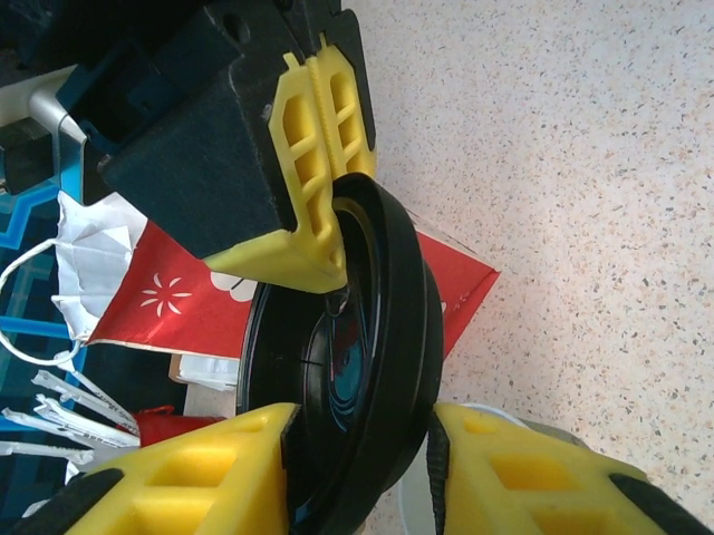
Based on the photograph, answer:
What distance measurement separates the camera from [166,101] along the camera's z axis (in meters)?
0.096

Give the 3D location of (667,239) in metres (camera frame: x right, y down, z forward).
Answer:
(0.193, -0.017, 0.267)

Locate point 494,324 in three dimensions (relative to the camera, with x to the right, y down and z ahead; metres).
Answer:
(0.106, 0.045, 0.333)

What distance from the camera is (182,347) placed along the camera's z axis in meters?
0.219

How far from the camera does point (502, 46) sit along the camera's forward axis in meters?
0.396

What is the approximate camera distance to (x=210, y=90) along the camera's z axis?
8.4 centimetres

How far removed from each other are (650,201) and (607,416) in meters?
0.140

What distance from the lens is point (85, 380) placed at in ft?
1.476

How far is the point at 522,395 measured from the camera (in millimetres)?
305

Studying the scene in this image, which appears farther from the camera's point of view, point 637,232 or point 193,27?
point 637,232

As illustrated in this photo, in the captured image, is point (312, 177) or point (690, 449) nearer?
point (312, 177)

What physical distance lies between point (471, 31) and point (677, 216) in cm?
27.4

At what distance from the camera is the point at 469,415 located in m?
0.082

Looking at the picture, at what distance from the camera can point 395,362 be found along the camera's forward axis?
0.261ft

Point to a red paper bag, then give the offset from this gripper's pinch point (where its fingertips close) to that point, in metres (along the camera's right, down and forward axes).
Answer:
[167,301], offset (-0.092, -0.018, 0.114)

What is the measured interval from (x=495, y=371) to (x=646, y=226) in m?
0.141

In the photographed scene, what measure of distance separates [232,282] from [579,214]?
0.244 m

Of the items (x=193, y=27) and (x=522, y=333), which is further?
(x=522, y=333)
